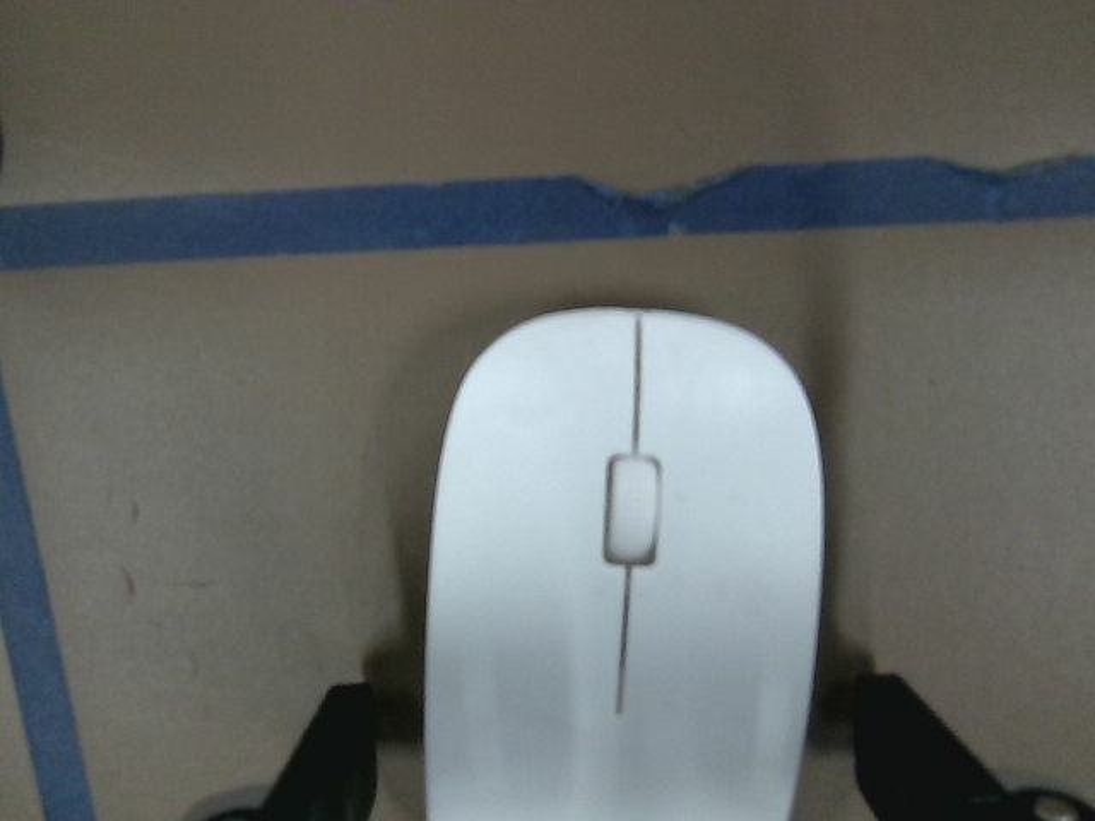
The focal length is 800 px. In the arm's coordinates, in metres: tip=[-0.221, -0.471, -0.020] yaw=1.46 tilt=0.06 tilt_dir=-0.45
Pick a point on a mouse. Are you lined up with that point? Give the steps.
Mouse: at (625, 567)
Where the gripper would land: (609, 696)
Error right in the picture ≈ 0.002 m
Error up in the picture ≈ 0.036 m
Picture right, in the arm's axes = (cos(yaw), sin(yaw)) = (cos(1.46), sin(1.46)) = (0.111, 0.994)
Picture up, in the arm's axes = (-sin(yaw), cos(yaw)) = (-0.994, 0.111)
Move = error right · picture right + error up · picture up = 0.002 · (0.111, 0.994) + 0.036 · (-0.994, 0.111) = (-0.036, 0.006) m
Goal = tip + move = (-0.221, -0.471) + (-0.036, 0.006) = (-0.257, -0.465) m
Distance to move = √((-0.036)² + 0.006²) = 0.036 m
Lined up (within 0.02 m)? 0.036 ≥ 0.02, so no
